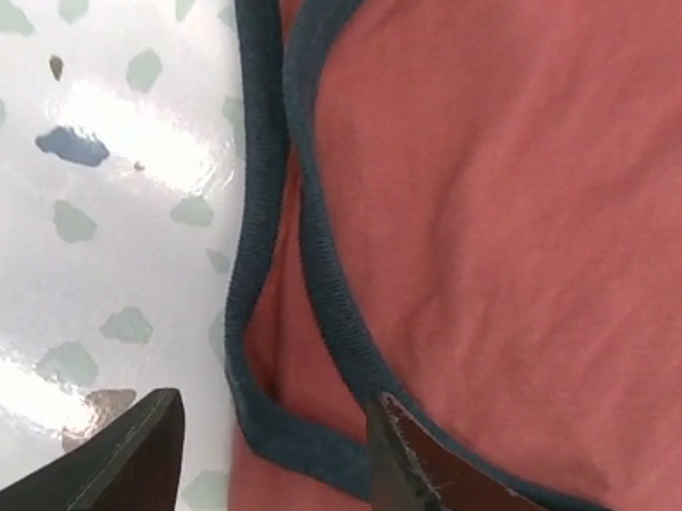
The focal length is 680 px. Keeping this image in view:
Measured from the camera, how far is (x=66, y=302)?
0.19m

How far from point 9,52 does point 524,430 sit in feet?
0.61

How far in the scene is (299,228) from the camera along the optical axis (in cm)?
19.4

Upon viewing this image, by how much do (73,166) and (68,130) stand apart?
1.0cm

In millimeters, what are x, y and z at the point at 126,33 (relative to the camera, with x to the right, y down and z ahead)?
(-60, -62, 188)

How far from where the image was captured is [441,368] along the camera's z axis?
0.659ft

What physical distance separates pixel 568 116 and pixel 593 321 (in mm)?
61

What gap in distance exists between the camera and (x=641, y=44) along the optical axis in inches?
7.99

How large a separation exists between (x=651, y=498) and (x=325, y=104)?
0.16 metres

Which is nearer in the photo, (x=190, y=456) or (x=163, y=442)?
(x=163, y=442)

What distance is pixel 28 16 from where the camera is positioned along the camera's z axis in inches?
7.26

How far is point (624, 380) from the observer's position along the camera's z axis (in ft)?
0.68

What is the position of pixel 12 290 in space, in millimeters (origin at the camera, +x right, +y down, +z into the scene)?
(-94, 10, 187)

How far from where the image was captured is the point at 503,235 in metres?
0.20

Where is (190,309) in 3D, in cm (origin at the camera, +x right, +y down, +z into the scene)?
(-4.4, 1.6, 19.2)

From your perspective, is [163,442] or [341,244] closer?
[163,442]

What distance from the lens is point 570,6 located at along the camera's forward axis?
20.0 centimetres

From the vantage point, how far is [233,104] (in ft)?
0.63

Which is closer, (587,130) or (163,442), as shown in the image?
(163,442)

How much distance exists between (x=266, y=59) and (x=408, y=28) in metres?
0.04

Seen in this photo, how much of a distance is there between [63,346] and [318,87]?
104 millimetres
